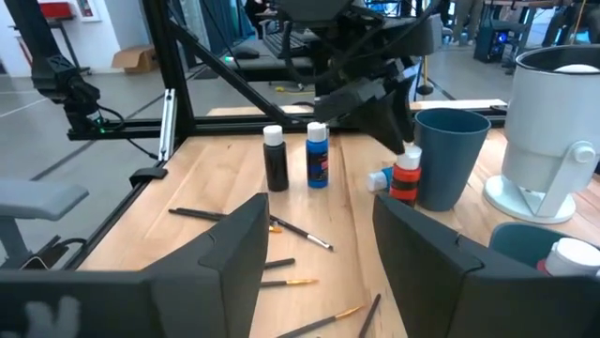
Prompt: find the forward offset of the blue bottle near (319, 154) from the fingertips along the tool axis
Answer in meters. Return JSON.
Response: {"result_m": 0.327}

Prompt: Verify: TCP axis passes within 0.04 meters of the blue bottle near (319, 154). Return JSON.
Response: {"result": false}

